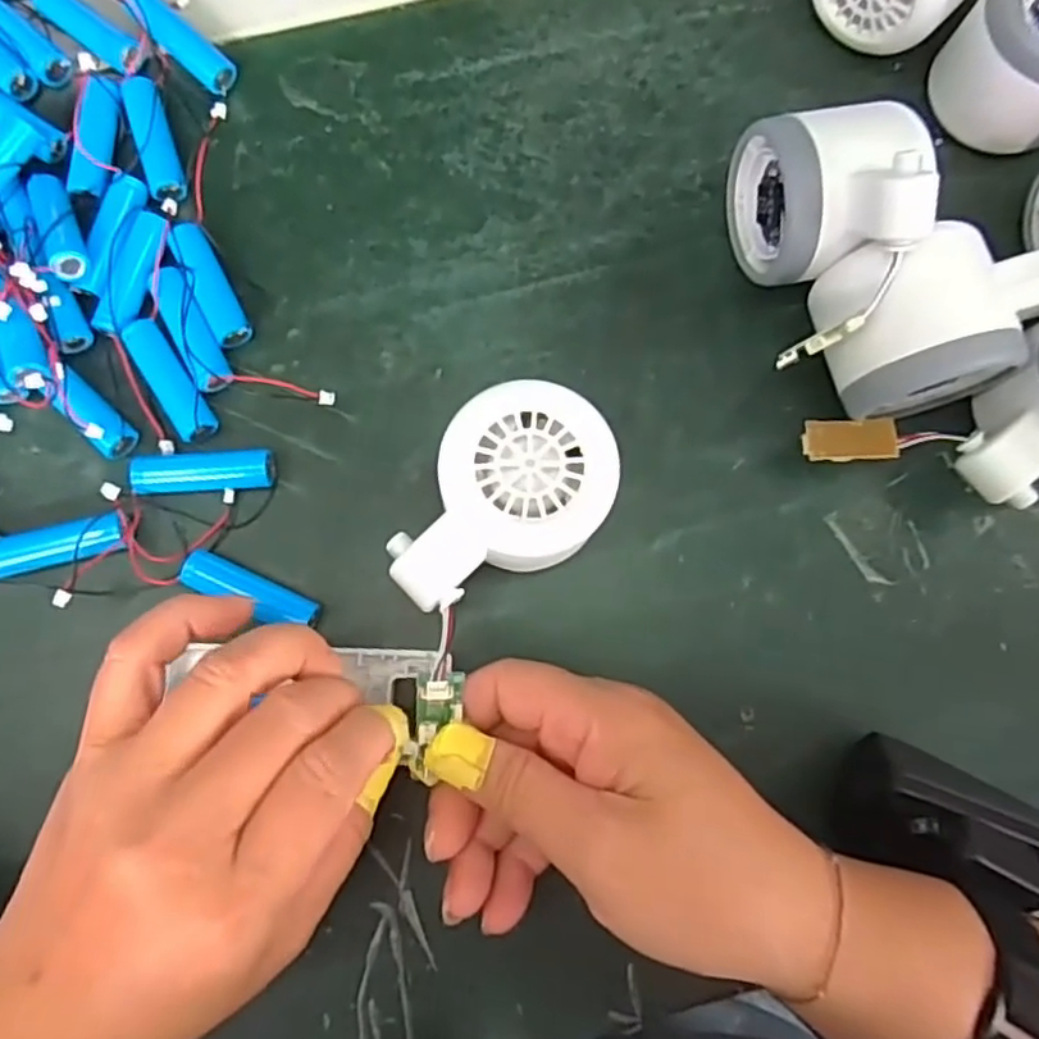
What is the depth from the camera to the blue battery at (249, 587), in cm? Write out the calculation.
Opposite edges: (182, 562), (314, 623)
Actual span parallel to the image plane ≈ 5.3 cm
Apparent span = sqrt((314 - 182)^2 + (623 - 562)^2) = 145 px
Focal length ≈ 790 px
Depth = focal length * actual span / apparent span = 790 * 5.3 / 145 = 28.9 cm
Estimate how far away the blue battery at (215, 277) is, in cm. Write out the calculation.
Opposite edges: (178, 221), (238, 346)
Actual span parallel to the image plane ≈ 5.4 cm
Apparent span = sqrt((238 - 178)^2 + (346 - 221)^2) = 139 px
Depth = focal length * actual span / apparent span = 790 * 5.4 / 139 = 30.7 cm
